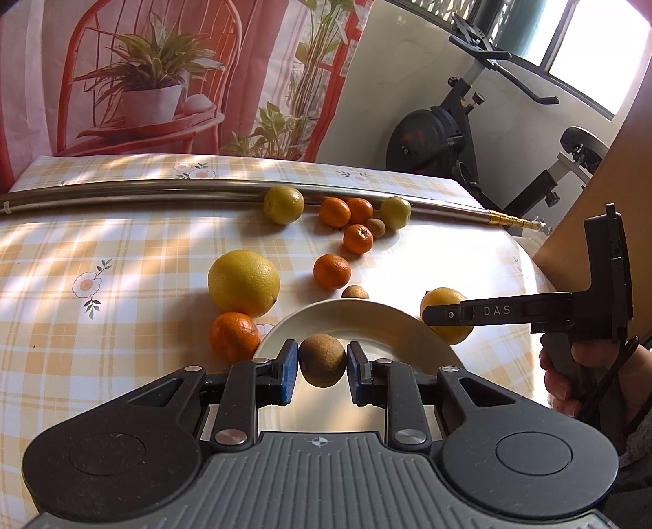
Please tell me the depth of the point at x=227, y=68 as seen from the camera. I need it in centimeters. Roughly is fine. 57 centimeters
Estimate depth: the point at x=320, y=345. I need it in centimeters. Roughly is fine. 14 centimeters
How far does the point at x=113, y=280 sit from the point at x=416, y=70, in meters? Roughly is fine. 1.63 meters
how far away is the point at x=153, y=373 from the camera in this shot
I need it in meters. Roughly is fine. 0.20 meters
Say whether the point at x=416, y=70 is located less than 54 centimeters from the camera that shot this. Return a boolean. false
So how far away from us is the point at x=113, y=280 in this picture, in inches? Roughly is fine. 9 inches
